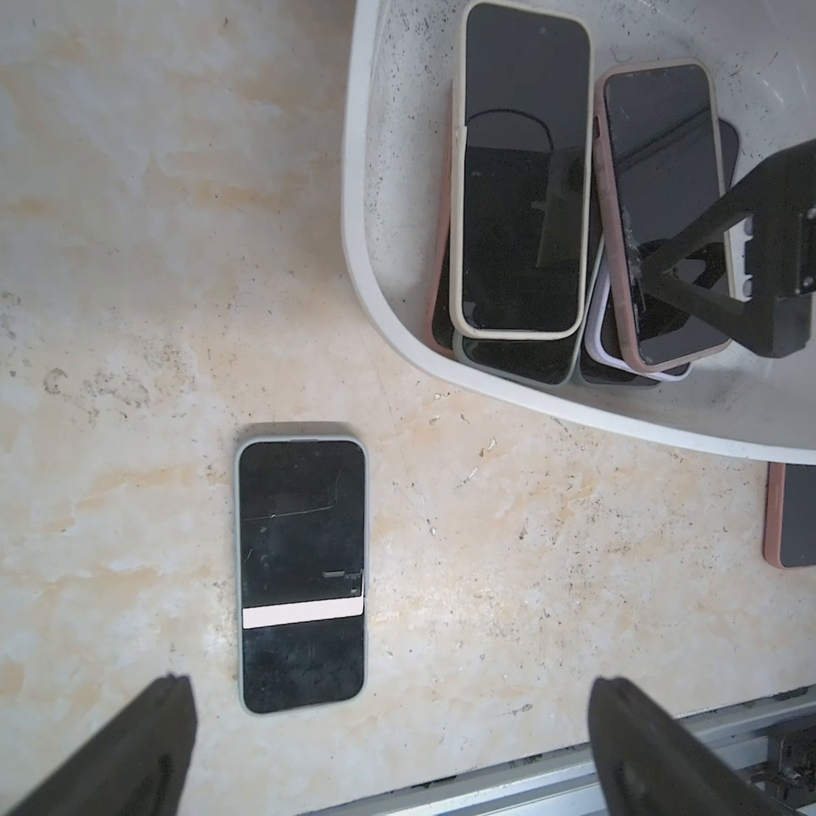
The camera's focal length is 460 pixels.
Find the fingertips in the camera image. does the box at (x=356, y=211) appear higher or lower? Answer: Higher.
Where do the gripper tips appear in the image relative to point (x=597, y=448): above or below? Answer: Below.
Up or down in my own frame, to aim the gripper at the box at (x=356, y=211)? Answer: Up.
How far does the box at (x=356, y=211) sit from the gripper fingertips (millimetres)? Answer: About 156 mm.
